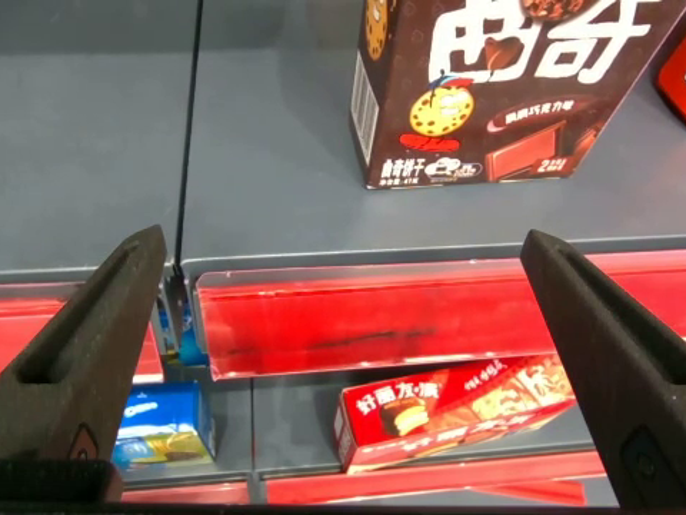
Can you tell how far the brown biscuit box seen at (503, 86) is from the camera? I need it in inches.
6.2
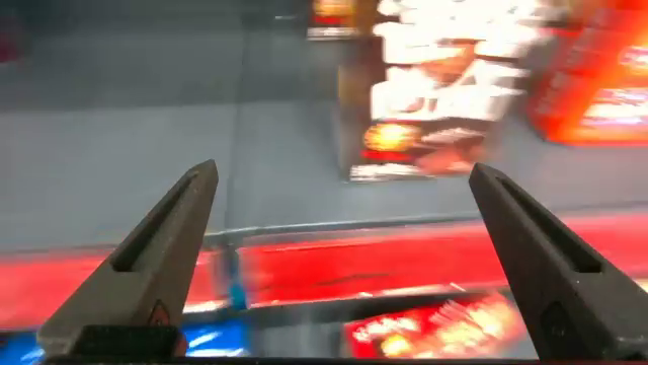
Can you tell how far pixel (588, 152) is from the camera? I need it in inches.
9.4
